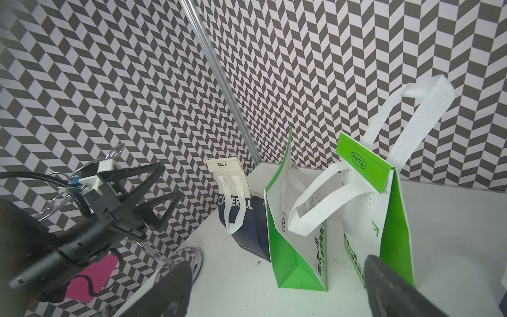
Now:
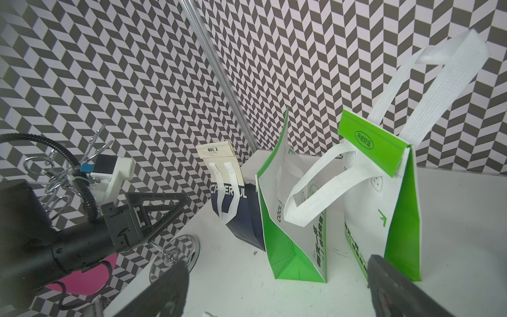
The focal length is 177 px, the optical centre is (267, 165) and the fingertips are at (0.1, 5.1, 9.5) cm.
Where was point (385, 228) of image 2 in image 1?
[378, 238]
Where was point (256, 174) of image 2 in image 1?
[264, 189]
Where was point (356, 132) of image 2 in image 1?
[351, 153]
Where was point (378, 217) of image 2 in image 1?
[372, 228]
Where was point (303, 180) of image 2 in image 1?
[305, 193]
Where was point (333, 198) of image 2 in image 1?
[332, 210]
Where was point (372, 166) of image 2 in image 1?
[365, 183]
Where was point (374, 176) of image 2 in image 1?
[367, 192]
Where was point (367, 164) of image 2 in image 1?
[361, 182]
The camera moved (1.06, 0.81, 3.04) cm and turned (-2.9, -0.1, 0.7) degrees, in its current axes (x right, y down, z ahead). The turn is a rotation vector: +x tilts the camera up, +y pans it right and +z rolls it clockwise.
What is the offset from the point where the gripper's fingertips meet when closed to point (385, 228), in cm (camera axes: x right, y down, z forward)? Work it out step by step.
Match in image 1: (378, 238)
Lens distortion: small
Corrected for the turn = (378, 238) rotated by (2.9, 0.1, -0.7) degrees = (377, 226)
Disparity in x = 377 − 385 = -8 px, too small to triangulate
Estimated depth ≈ 20.2 cm
Right of the camera ≈ 13.4 cm
Down from the camera ≈ 6.6 cm
From the fingertips = (right, down, depth) − fingertips = (13.4, 6.6, 20.2) − (0.1, 5.1, 9.5) = (13.3, 1.5, 10.7) cm
Would closing now pinch that exact spot? no
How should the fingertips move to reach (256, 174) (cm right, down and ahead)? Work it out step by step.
Match in image 1: (264, 189)
Lens distortion: small, but non-square pixels can throw off triangulation
Estimated depth ≈ 21.3 cm
Right of the camera ≈ -1.3 cm
Down from the camera ≈ 0.9 cm
From the fingertips = (right, down, depth) − fingertips = (-1.3, 0.9, 21.3) − (0.1, 5.1, 9.5) = (-1.4, -4.2, 11.8) cm
Would closing now pinch that exact spot? no
